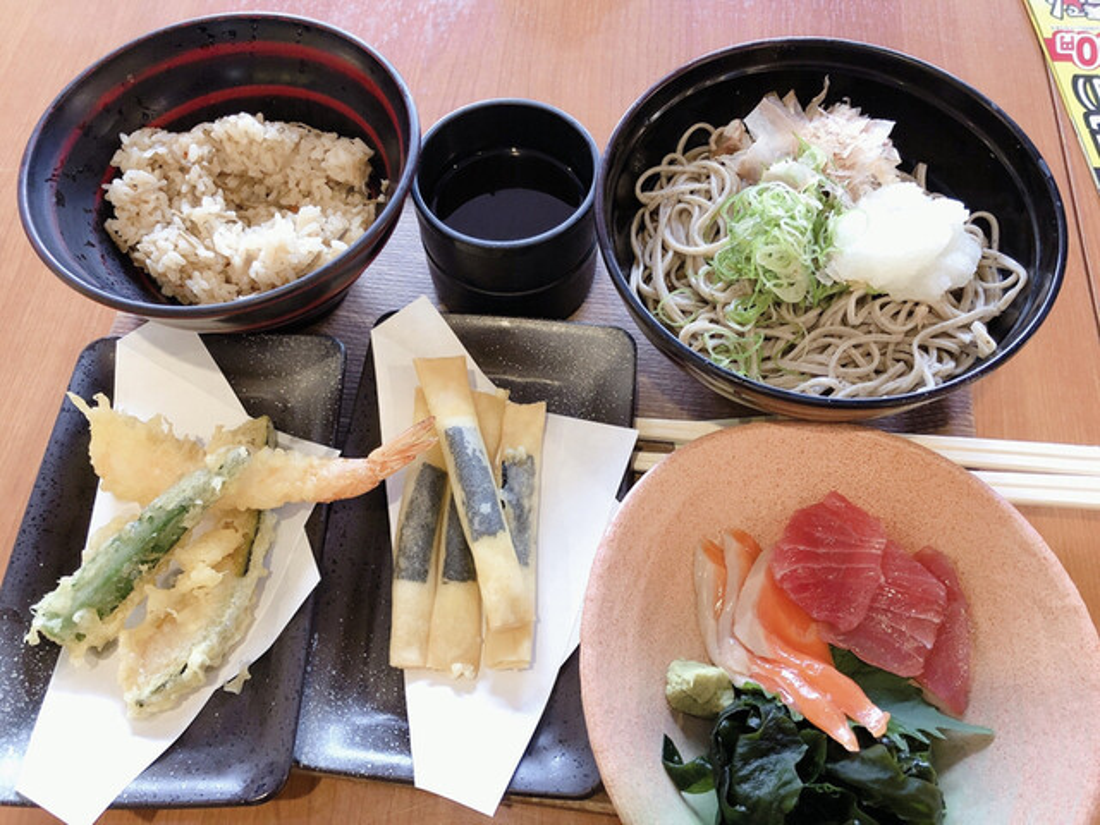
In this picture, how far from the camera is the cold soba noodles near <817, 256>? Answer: 43.4 cm
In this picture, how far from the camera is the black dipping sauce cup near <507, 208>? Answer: 47.6 cm
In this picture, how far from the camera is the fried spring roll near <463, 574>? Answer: 43.2 cm
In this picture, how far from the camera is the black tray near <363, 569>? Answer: 44.2 cm
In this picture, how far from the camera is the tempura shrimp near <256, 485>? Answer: 43.0 cm
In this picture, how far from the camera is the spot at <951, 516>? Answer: 40.4 cm
